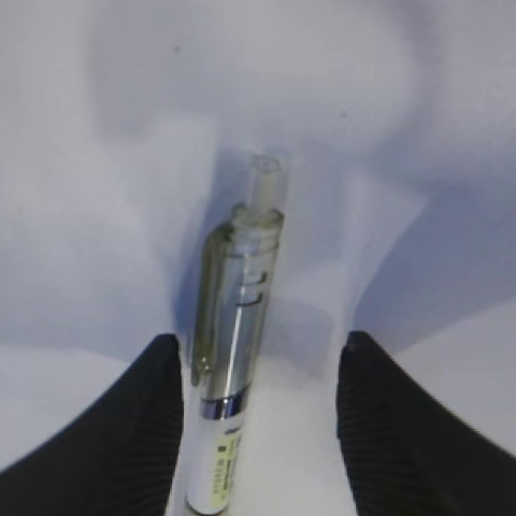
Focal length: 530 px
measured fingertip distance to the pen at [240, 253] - 0.026 m.
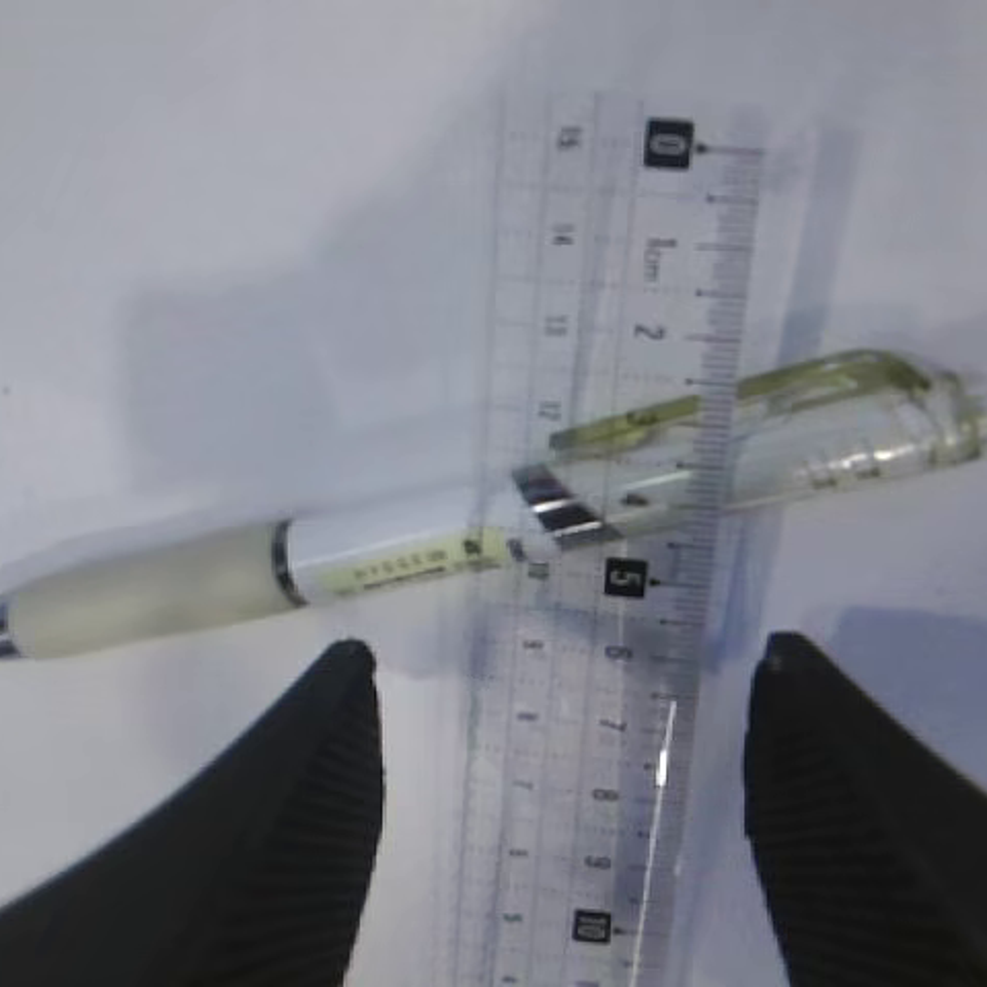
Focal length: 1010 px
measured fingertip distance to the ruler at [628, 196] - 0.056 m.
